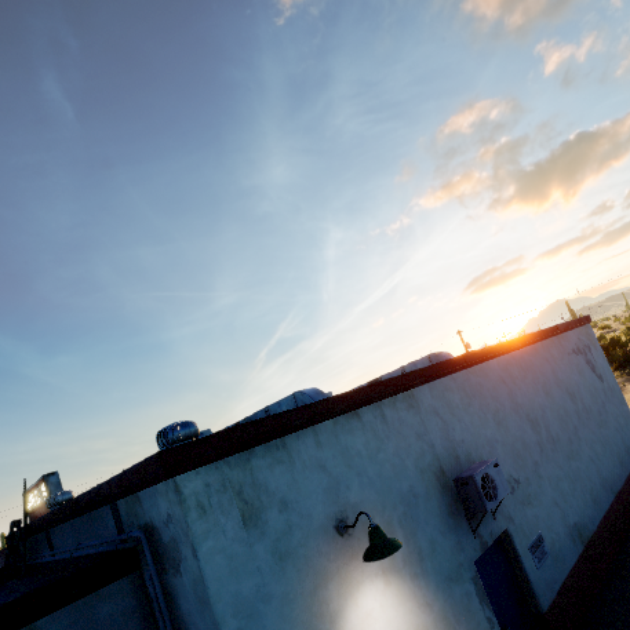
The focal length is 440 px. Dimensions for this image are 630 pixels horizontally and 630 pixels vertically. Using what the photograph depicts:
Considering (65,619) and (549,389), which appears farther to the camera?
(549,389)

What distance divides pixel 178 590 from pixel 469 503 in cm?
396

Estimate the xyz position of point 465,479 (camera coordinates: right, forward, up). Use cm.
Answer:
(219, 606, -241)

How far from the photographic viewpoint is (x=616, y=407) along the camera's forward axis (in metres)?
11.8

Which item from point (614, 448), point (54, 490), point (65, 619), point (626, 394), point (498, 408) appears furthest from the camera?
point (626, 394)

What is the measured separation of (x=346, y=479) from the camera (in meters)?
5.16

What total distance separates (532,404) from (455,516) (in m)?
3.88

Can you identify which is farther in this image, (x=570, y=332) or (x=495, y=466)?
(x=570, y=332)

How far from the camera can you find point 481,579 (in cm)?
602

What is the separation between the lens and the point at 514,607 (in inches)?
244

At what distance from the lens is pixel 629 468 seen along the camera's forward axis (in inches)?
418

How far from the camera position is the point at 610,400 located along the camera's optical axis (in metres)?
11.6

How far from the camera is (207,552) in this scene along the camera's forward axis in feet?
12.9

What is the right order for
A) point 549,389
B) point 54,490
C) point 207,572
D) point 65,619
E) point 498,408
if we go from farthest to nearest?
point 54,490, point 549,389, point 498,408, point 65,619, point 207,572

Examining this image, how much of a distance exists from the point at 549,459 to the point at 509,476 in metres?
1.70

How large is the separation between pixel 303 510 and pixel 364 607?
1.27 m

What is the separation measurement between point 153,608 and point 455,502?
13.4ft

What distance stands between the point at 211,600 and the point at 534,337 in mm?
8847

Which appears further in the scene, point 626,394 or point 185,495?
point 626,394

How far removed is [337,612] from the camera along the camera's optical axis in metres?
4.37

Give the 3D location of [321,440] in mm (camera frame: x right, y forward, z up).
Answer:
(97, 5192, -1533)

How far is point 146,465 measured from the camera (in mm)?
4234

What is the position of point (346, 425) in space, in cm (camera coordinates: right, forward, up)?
(42, 552, -144)
